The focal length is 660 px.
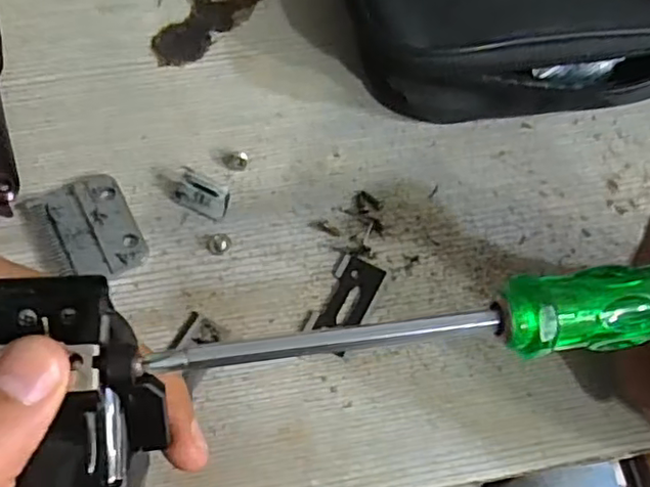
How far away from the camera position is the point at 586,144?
0.298 meters

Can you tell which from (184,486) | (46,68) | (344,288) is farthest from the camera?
(46,68)

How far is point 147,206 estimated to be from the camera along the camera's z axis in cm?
27.7

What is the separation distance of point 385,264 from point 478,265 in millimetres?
39

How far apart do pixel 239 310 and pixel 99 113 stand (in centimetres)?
11.3

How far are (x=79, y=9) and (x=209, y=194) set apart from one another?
124 mm

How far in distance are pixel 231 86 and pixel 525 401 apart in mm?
185

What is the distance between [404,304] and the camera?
26.6cm

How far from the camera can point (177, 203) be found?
27.8cm

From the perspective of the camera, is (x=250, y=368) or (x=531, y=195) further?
(x=531, y=195)

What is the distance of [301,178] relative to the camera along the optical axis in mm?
285

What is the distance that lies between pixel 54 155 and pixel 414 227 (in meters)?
0.159

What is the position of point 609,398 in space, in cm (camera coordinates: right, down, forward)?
(10.8, 5.9, 25.5)

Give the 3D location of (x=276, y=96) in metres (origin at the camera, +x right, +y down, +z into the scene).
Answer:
(-0.022, -0.067, 0.299)

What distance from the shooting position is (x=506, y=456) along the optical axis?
24.7cm

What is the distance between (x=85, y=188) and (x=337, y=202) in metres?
0.107

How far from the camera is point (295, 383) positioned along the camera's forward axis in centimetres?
25.2

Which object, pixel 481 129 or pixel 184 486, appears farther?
pixel 481 129

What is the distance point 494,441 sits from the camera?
0.249 meters

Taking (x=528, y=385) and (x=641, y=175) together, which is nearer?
(x=528, y=385)

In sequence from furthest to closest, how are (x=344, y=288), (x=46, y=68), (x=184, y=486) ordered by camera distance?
(x=46, y=68) → (x=344, y=288) → (x=184, y=486)

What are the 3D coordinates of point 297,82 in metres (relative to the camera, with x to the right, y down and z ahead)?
(-0.013, -0.074, 0.302)

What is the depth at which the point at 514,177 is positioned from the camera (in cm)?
29.0
